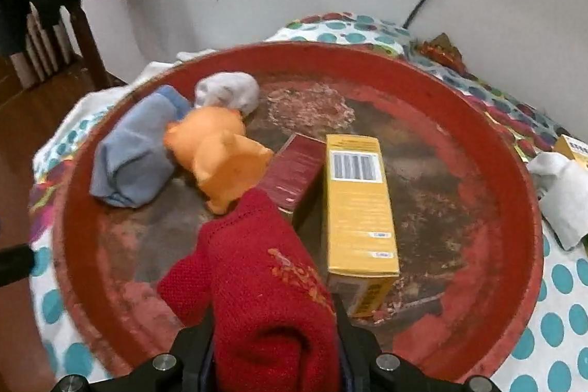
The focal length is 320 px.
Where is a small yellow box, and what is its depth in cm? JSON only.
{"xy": [361, 265], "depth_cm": 12.4}
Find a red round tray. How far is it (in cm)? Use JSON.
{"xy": [458, 307], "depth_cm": 16.0}
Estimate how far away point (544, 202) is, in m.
0.187
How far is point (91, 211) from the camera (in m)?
0.199
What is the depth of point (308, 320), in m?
0.081
